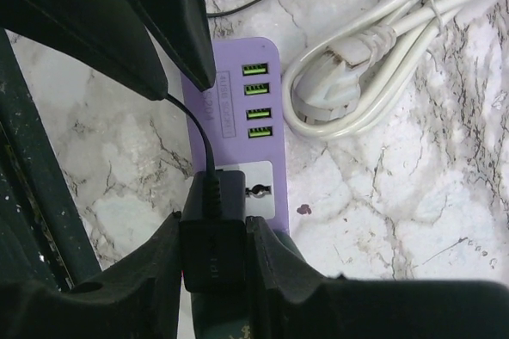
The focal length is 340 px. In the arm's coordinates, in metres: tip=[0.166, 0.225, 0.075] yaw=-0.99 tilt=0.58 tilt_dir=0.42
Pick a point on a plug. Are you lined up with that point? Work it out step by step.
Plug: pixel (212, 261)
Going straight down, the gripper lands at: (223, 213)
Gap right in the picture: about -0.005 m
Gap up in the picture: about -0.012 m
Picture right, in the arm's axes = (cos(yaw), sin(yaw)) = (cos(-0.99), sin(-0.99)) = (0.549, -0.836)
Picture up, in the arm's axes = (-sin(yaw), cos(yaw)) = (0.836, 0.549)
Move = gap right * picture right + gap up * picture up = -0.005 * (0.549, -0.836) + (-0.012) * (0.836, 0.549) = (-0.013, -0.002) m
Target = tip + move = (0.166, 0.225) + (-0.013, -0.002) = (0.153, 0.223) m
Length of the move = sqrt((-0.013)^2 + (-0.002)^2) = 0.013 m
Lined up (within 0.02 m)? 0.013 < 0.02, so yes
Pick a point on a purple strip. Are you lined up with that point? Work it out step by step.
Purple strip: pixel (234, 56)
Going straight down, the gripper lands at: (223, 213)
Gap right in the picture: about 0.010 m
Gap up in the picture: about 0.066 m
Picture right, in the arm's axes = (cos(yaw), sin(yaw)) = (cos(-0.99), sin(-0.99)) = (0.549, -0.836)
Picture up, in the arm's axes = (-sin(yaw), cos(yaw)) = (0.836, 0.549)
Move = gap right * picture right + gap up * picture up = 0.010 * (0.549, -0.836) + 0.066 * (0.836, 0.549) = (0.061, 0.028) m
Target = tip + move = (0.166, 0.225) + (0.061, 0.028) = (0.227, 0.253) m
Length of the move = sqrt(0.061^2 + 0.028^2) = 0.067 m
Lined up (within 0.02 m)? 0.067 >= 0.02, so no
